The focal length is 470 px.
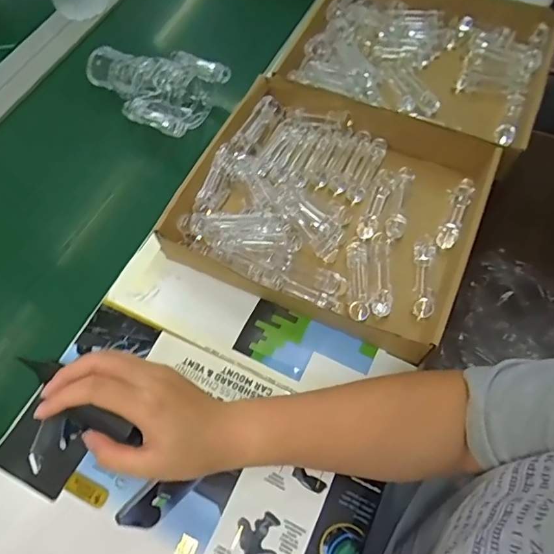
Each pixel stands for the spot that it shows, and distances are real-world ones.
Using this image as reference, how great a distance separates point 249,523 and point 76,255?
2.057ft

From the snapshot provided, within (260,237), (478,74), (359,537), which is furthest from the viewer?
(478,74)

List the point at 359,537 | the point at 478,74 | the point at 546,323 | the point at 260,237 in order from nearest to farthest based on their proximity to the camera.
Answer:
the point at 359,537, the point at 260,237, the point at 478,74, the point at 546,323

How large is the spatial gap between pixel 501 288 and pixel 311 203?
0.609m

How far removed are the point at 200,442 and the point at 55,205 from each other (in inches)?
25.44

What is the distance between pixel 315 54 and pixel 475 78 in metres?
0.218

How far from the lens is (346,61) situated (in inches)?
27.03

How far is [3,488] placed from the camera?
422 millimetres

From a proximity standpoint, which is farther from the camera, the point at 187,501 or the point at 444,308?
the point at 444,308

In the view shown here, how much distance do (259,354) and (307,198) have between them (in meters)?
0.192

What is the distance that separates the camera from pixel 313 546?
1.351 feet

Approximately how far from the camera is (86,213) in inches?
33.19

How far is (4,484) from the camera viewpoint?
0.423 meters

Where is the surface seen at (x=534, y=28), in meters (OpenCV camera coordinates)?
(0.351, -0.340, 0.658)

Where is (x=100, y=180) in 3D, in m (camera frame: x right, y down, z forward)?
(-0.312, -0.170, 0.816)

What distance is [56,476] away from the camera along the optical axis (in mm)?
433

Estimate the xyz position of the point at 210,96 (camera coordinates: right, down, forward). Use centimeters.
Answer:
(-9.5, -25.6, 66.4)

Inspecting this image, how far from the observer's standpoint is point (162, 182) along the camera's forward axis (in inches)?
31.36

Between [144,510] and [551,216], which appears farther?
[551,216]

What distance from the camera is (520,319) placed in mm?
977

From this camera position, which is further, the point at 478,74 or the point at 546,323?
the point at 546,323

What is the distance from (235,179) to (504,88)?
1.229 ft

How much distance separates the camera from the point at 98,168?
31.72 inches
